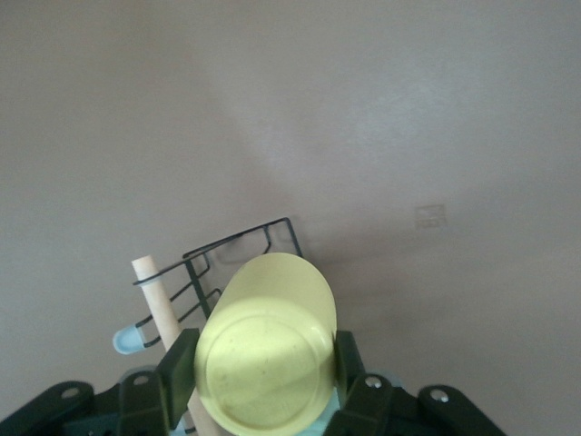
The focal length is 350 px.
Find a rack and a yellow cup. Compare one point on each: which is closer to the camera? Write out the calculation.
Rack: pixel (231, 260), depth ~ 39.7 cm
Yellow cup: pixel (265, 350), depth ~ 13.1 cm
Depths: 13.1 < 39.7
Closer to the camera: yellow cup
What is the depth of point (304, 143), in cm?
36.8
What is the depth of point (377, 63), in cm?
34.6
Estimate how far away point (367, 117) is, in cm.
35.4
